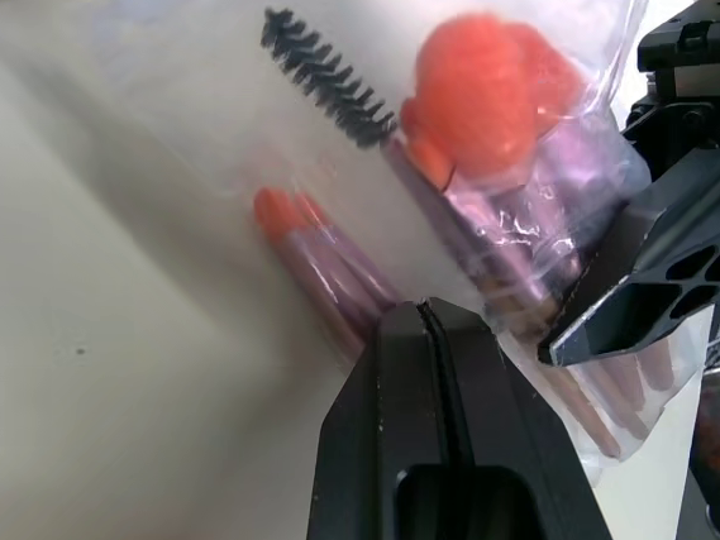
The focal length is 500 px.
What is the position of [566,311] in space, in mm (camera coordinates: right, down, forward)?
(39, 8, 92)

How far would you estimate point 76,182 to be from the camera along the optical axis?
0.08m

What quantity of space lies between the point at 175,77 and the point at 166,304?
4.4 centimetres

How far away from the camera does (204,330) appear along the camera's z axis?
88mm

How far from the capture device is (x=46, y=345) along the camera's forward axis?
75mm

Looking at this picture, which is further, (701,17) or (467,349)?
(701,17)

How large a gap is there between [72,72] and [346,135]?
52mm

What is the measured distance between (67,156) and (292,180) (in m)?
0.04

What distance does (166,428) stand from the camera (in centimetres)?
8.0

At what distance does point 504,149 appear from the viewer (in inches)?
3.41

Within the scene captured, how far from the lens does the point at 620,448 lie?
125 mm

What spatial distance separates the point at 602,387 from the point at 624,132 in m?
0.06

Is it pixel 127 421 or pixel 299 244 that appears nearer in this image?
pixel 127 421

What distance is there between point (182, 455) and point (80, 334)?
0.03 m

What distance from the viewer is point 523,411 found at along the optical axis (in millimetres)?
64

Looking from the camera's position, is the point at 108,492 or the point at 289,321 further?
the point at 289,321

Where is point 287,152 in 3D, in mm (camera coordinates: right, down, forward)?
(-15, -25, 105)

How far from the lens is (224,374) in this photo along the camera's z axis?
0.09 m

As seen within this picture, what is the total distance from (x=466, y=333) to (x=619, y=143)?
57mm

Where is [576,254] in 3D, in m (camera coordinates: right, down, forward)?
(0.042, -0.003, 0.095)

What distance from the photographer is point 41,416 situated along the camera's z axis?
0.235 ft
